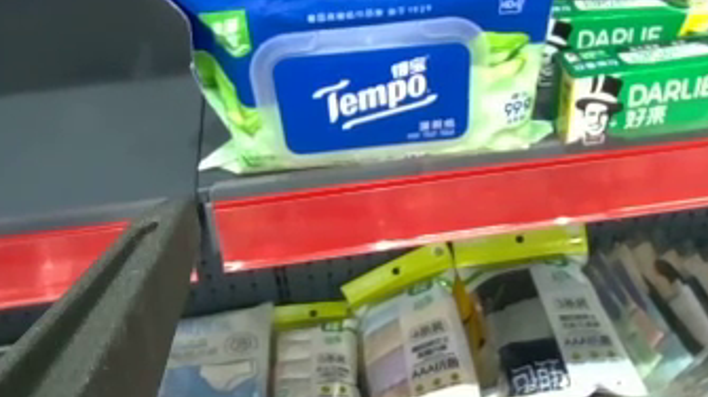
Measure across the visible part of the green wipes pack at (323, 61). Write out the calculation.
Actual size: about 14.2 cm
Opposite edges: (198, 74), (543, 40)
Apparent size = sqrt((543 - 198)^2 + (74 - 40)^2) = 347 px
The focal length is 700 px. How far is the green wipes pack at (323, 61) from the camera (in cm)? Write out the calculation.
Distance = focal length * actual size / apparent size = 700 * 14.2 / 347 = 28.6 cm
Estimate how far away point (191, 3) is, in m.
0.264
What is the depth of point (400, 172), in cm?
30.4
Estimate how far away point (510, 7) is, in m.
0.269
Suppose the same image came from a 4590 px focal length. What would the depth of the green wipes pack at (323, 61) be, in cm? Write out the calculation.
Distance = focal length * actual size / apparent size = 4590 * 14.2 / 347 = 187.8 cm
